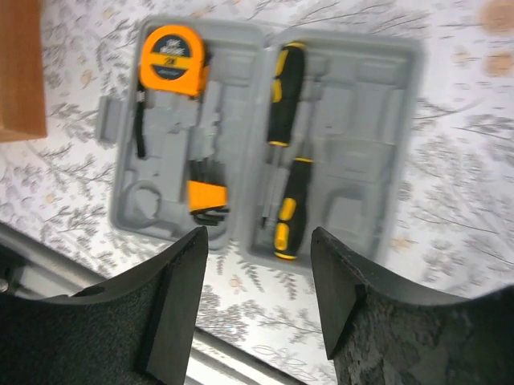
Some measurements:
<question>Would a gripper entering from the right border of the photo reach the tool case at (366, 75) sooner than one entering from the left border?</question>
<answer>yes</answer>
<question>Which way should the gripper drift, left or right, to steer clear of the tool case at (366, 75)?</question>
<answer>left</answer>
